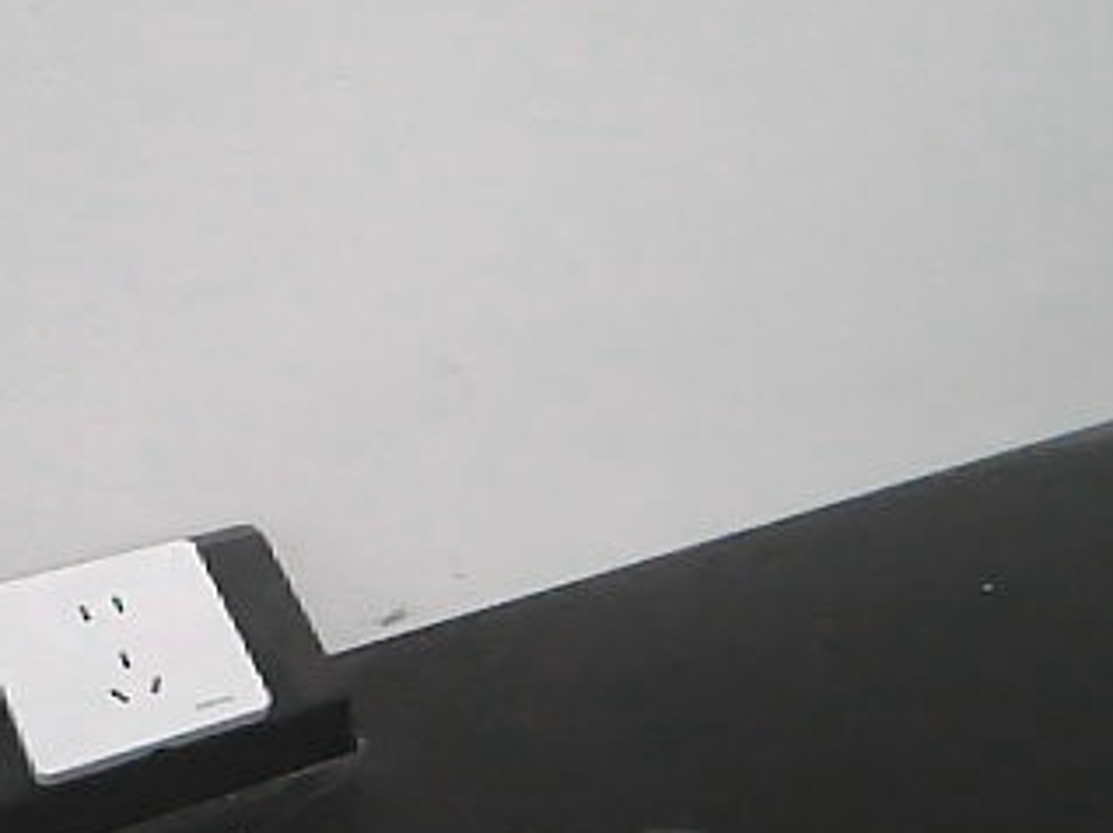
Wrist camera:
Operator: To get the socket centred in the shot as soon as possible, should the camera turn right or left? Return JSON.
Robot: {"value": "left"}
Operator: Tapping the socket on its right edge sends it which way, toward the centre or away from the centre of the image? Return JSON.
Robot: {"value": "away from the centre"}
